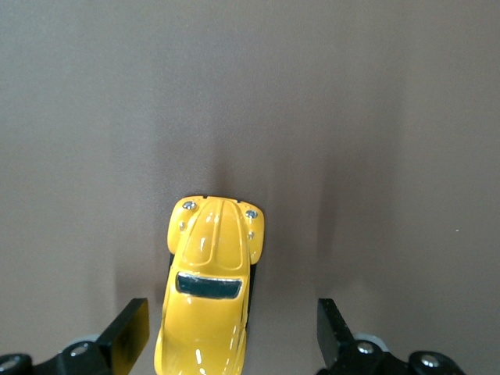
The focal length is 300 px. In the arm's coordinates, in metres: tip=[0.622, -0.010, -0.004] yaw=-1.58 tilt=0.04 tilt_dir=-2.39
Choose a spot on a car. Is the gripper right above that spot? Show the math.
Car: pixel (206, 292)
Where the gripper would land: (233, 305)
Offset right in the picture ≈ -0.010 m
Offset up in the picture ≈ 0.019 m
Picture right, in the arm's axes = (cos(yaw), sin(yaw)) = (cos(-1.58), sin(-1.58)) = (-0.009, -1.000)
Picture up, in the arm's axes = (-sin(yaw), cos(yaw)) = (1.000, -0.009)
Move = offset right · picture right + offset up · picture up = -0.010 · (-0.009, -1.000) + 0.019 · (1.000, -0.009) = (0.019, 0.010) m
Target = tip + move = (0.622, -0.010) + (0.019, 0.010) = (0.641, 0.000) m
Distance to move = √(0.019² + 0.010²) = 0.021 m
Lined up (within 0.02 m)? 0.021 ≥ 0.02, so no
